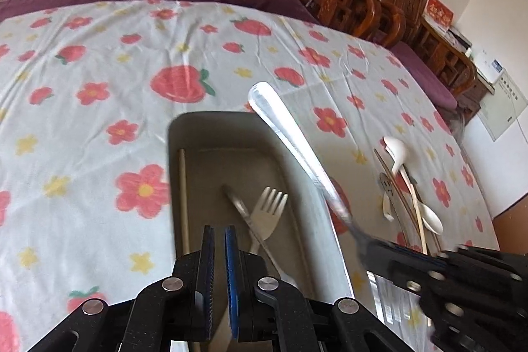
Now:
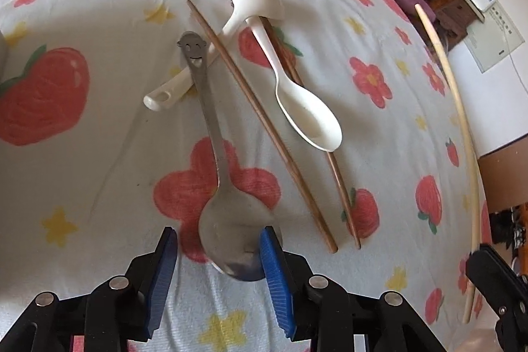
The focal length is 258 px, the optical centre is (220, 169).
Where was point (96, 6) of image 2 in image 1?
[324, 142]
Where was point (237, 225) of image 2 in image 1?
hidden
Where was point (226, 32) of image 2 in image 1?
[394, 174]
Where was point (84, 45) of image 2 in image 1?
[335, 175]
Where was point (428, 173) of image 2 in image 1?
[469, 238]
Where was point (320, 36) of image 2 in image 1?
[420, 168]
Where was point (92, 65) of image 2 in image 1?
[346, 191]
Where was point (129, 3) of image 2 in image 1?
[342, 145]
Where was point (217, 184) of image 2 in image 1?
hidden
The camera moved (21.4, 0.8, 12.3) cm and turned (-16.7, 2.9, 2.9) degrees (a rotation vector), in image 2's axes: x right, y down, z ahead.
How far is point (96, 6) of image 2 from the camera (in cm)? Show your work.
Match in image 1: (324, 142)
Lens distortion: too large to triangulate
Estimated depth ≈ 16.3 cm
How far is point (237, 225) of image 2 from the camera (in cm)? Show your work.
Match in image 1: hidden, so can't triangulate
Estimated depth ≈ 12.8 cm
